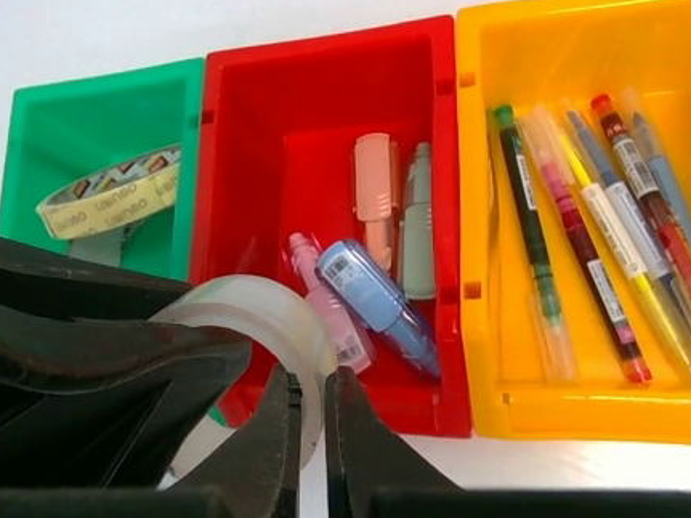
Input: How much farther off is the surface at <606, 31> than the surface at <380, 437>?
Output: 17.4 cm
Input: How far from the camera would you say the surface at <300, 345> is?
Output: 13.8 cm
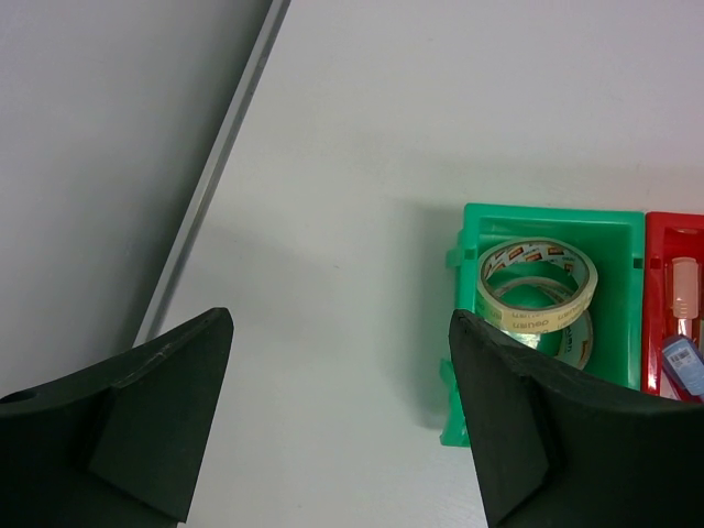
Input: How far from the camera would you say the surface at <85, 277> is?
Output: 39.6 cm
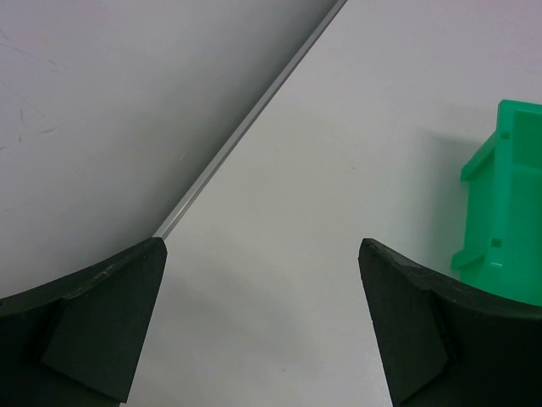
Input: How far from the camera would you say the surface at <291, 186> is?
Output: 34.5 cm
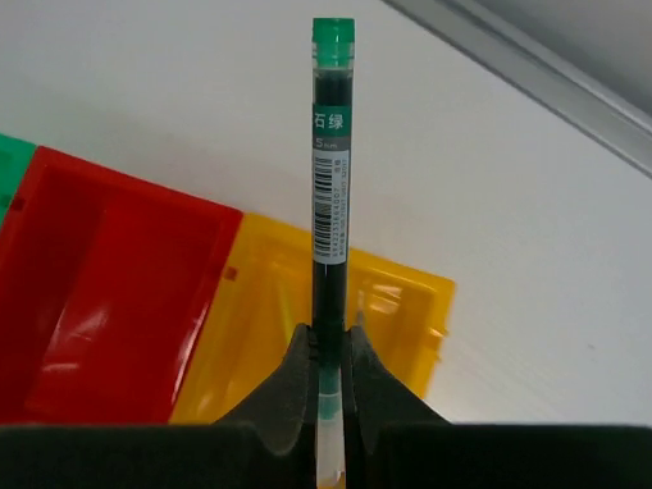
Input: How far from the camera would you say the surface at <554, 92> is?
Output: 39.4 cm
